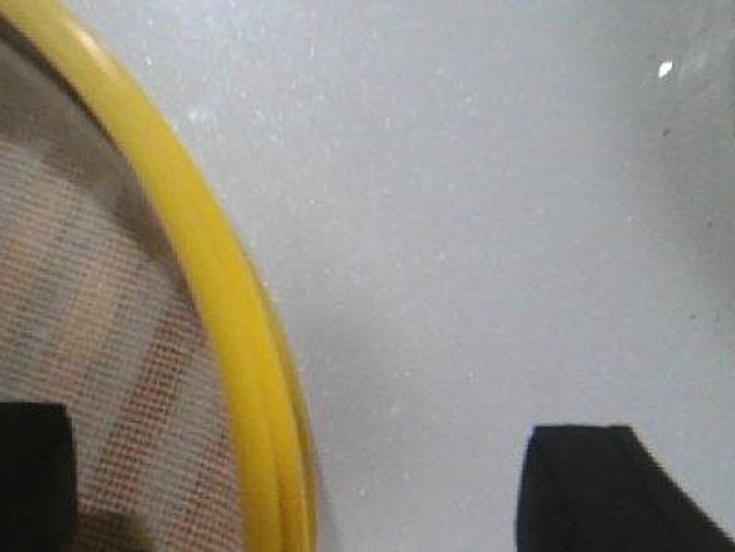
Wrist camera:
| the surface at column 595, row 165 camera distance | 18.5 cm |
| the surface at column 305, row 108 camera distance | 18.4 cm |
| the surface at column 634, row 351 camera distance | 18.0 cm |
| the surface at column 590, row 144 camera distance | 18.6 cm |
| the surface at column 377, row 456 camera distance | 17.5 cm |
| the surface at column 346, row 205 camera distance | 18.2 cm |
